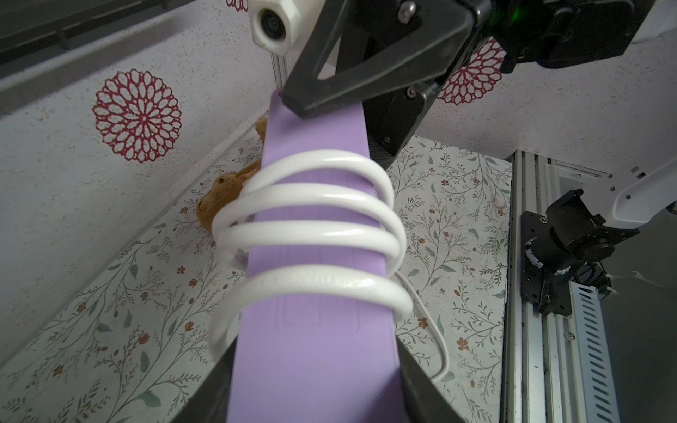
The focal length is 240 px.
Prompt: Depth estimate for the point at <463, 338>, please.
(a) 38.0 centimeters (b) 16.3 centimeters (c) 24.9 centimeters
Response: a

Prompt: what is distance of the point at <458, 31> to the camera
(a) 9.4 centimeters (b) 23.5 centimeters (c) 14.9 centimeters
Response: a

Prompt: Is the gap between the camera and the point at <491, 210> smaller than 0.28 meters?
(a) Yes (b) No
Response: b

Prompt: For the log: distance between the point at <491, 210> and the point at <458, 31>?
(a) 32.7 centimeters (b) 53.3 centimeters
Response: b

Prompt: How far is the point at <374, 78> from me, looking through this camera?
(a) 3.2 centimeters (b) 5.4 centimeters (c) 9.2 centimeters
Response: c

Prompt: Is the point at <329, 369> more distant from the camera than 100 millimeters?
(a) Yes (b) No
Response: b

